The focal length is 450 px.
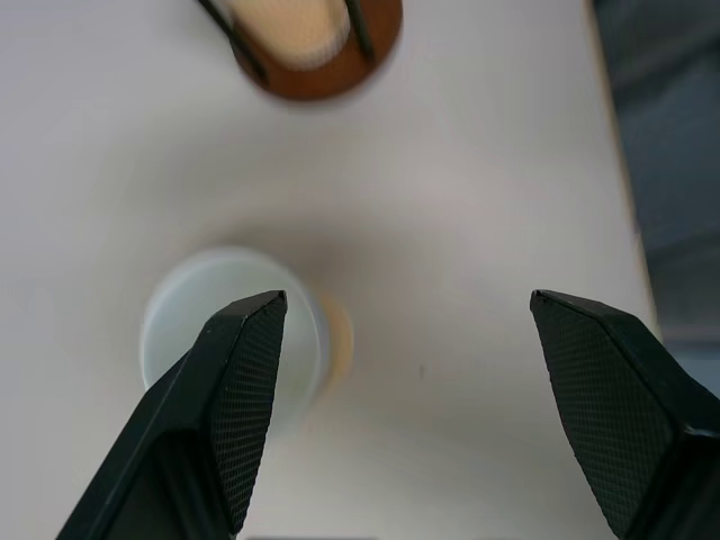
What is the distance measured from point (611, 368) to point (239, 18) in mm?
219

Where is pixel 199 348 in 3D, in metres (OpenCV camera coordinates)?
(-0.026, 0.012, 0.071)

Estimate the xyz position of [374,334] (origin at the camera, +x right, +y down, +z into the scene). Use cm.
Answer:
(0.8, 3.3, 23.7)

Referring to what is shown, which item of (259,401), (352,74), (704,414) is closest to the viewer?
(704,414)

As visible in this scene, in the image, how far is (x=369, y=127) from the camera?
0.805 feet

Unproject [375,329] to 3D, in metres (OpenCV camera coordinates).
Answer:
(0.008, 0.031, 0.237)

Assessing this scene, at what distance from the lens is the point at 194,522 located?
0.06m

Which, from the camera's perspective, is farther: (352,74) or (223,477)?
(352,74)

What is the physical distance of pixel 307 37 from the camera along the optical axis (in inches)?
8.70

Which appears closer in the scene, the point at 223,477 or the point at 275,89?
the point at 223,477

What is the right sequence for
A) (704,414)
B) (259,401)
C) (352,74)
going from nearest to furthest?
(704,414)
(259,401)
(352,74)

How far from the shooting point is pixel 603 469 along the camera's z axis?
7.4 cm

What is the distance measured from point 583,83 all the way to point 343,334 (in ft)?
0.60

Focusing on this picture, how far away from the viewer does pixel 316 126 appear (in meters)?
0.25

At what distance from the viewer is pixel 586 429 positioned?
80 mm

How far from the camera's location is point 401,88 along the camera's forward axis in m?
0.24

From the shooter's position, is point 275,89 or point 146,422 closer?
point 146,422

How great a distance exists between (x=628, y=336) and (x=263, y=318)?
2.54 inches

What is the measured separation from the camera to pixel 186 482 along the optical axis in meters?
0.06

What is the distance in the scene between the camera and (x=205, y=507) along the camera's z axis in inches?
2.50

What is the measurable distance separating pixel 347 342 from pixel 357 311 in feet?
0.06

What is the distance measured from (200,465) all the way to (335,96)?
8.68 inches
